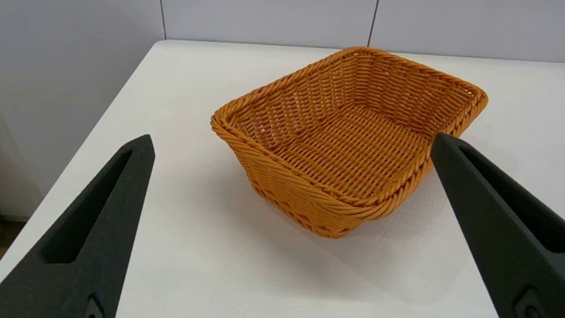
the surface at 88,293 z distance from camera (inches): 2.8
measured distance the surface at 338,135 to the surface at 367,141 (inches): 1.6
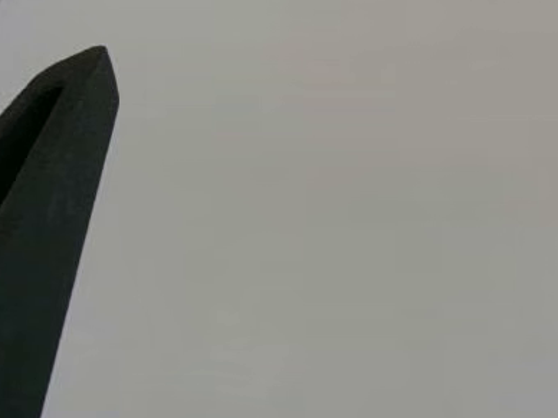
the surface at 114,196 z distance from camera (inches): 16.9
measured distance the surface at 403,329 to the surface at 114,196 (inches): 5.8
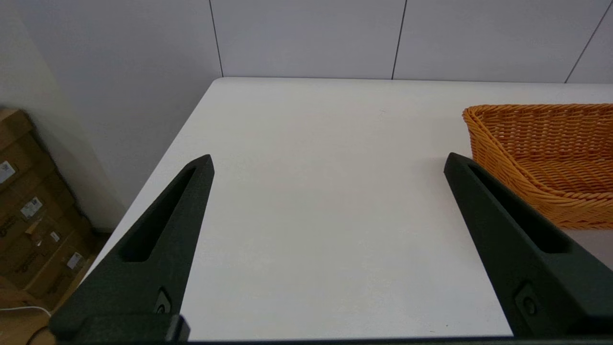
the surface at 8,234 z distance from camera (inches): 33.2
measured distance the surface at 85,186 to the surface at 197,143 (inches): 30.2
